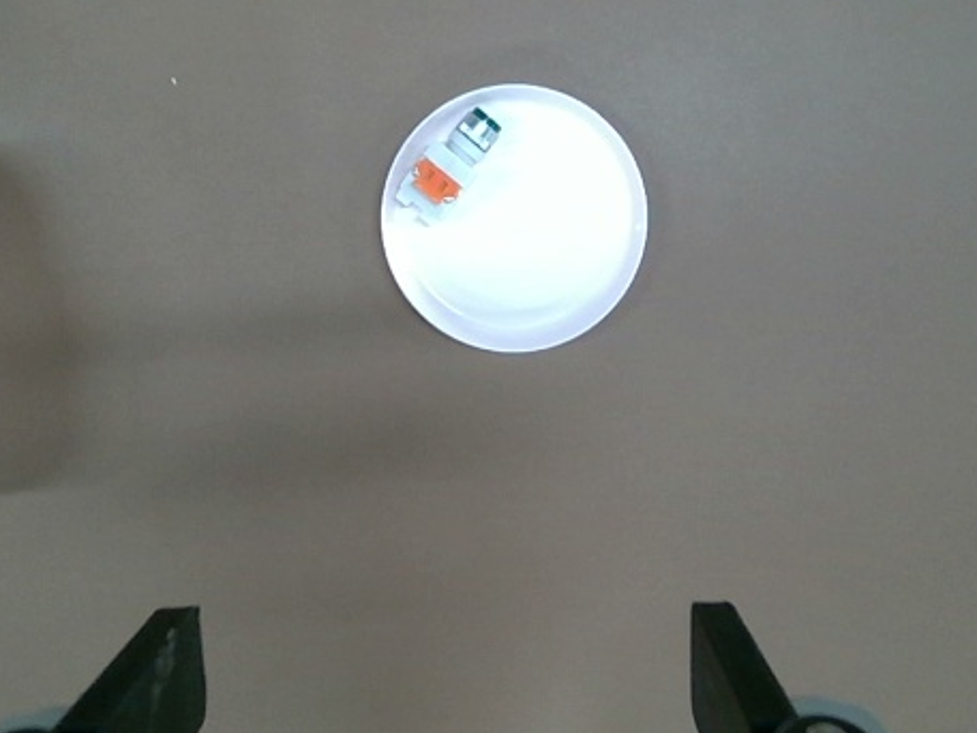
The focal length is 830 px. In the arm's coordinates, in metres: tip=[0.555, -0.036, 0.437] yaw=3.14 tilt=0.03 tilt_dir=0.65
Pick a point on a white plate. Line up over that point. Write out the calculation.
White plate: pixel (551, 262)
Spot straight below the gripper: (496, 319)
Error right in the image ≈ 0.040 m
Error up in the image ≈ 0.040 m
Image right, in the arm's axes = (cos(yaw), sin(yaw)) = (cos(3.14), sin(3.14)) = (-1.000, 0.002)
Image up, in the arm's axes = (-sin(yaw), cos(yaw)) = (-0.002, -1.000)
Move = error right * image right + error up * image up = 0.040 * (-1.000, 0.002) + 0.040 * (-0.002, -1.000) = (-0.040, -0.040) m
Target = tip + move = (0.555, -0.036) + (-0.040, -0.040) = (0.515, -0.076) m
Length of the move = sqrt((-0.040)^2 + (-0.040)^2) = 0.057 m
Lined up already (within 0.02 m)? 0.057 >= 0.02, so no
